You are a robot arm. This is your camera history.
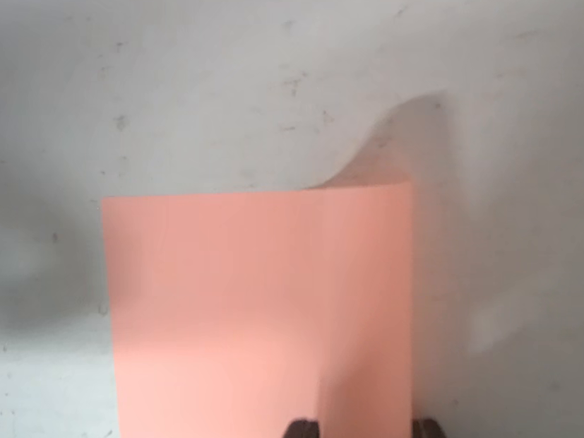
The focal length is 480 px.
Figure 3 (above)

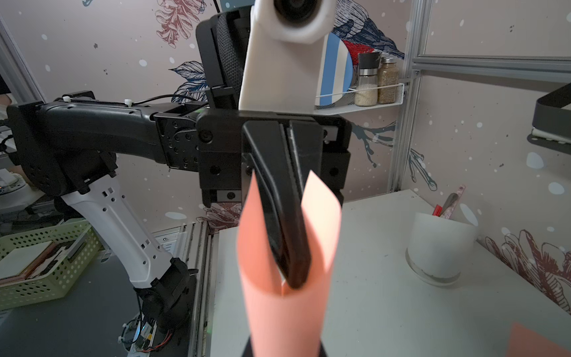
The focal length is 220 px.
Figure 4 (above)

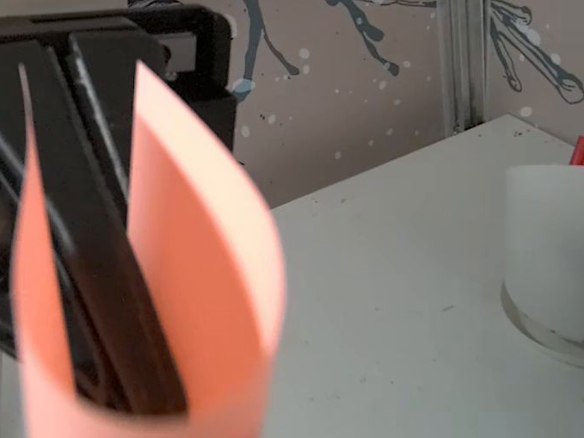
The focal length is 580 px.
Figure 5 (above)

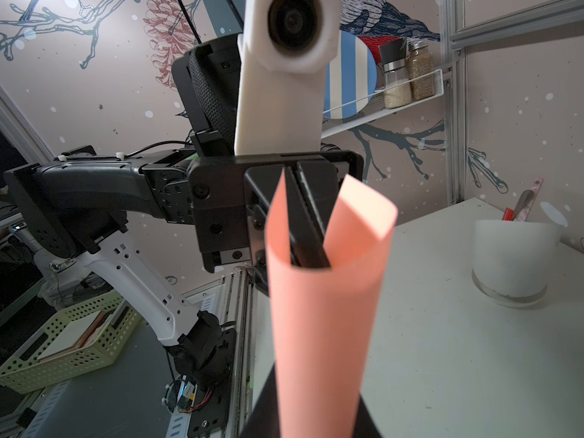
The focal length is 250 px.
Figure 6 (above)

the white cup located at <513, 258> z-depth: 37.9 cm.
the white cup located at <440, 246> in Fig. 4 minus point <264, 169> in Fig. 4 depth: 37.4 cm.
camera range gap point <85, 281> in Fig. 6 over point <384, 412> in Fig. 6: 109.8 cm.
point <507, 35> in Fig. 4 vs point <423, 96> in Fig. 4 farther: Point <423, 96> in Fig. 4.
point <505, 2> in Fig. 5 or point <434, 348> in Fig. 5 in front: Point <434, 348> in Fig. 5.
